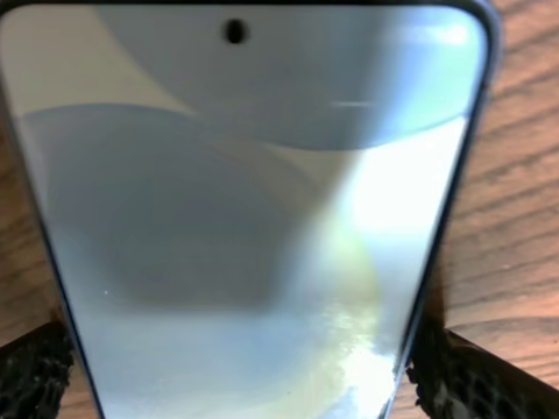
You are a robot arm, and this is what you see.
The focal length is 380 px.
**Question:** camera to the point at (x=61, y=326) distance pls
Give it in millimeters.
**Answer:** about 88 mm

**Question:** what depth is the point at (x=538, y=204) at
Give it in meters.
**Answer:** about 0.081 m

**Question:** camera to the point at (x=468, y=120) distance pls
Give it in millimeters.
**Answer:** about 66 mm

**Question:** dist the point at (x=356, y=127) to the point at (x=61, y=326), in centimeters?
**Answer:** about 8.2 cm

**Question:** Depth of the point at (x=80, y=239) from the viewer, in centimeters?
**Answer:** about 6.9 cm

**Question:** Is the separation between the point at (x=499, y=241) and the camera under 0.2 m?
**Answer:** yep

